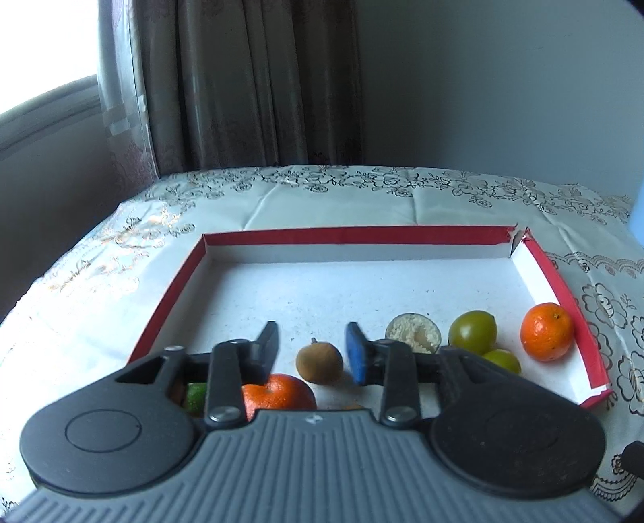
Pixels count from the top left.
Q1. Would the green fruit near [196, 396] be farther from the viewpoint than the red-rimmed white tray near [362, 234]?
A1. No.

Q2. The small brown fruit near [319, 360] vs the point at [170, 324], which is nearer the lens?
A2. The small brown fruit near [319, 360].

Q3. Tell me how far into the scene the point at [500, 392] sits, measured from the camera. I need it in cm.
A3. 6.0 cm.

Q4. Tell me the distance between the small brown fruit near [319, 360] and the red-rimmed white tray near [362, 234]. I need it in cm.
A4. 13.5 cm.

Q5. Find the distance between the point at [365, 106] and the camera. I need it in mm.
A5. 1086 mm.

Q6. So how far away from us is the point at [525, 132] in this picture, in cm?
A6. 77.6 cm.

